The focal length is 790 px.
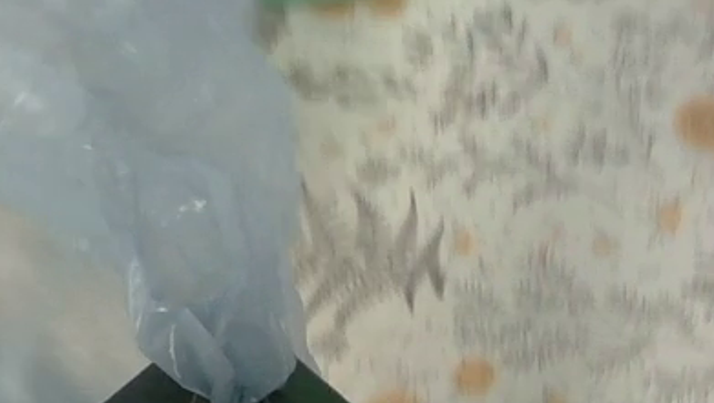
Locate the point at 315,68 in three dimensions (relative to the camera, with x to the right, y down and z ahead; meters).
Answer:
(-0.031, -0.093, 0.558)

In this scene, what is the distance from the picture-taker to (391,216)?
0.50 meters

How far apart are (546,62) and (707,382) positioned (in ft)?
0.71

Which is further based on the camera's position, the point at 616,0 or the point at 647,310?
the point at 616,0

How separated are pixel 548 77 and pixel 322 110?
0.482ft

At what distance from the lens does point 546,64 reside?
0.54 metres

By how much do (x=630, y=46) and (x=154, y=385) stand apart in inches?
19.60

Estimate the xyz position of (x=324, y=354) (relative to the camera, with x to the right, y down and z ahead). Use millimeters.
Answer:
(-21, 91, 472)

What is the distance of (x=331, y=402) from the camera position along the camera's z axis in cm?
9.0

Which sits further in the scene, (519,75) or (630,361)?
(519,75)

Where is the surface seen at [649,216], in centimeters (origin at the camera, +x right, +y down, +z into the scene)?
(16.5, 0.9, 48.6)

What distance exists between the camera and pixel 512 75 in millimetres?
536

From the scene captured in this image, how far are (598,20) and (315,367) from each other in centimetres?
29.2

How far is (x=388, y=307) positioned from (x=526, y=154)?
0.426ft

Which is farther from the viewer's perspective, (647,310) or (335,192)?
(335,192)

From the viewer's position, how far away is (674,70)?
52.3 centimetres

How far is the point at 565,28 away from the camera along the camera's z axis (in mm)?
545

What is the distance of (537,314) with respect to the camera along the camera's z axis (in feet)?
1.54

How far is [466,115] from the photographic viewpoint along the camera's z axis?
527 millimetres

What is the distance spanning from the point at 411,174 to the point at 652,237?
0.14m

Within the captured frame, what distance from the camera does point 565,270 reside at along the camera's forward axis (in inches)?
18.82
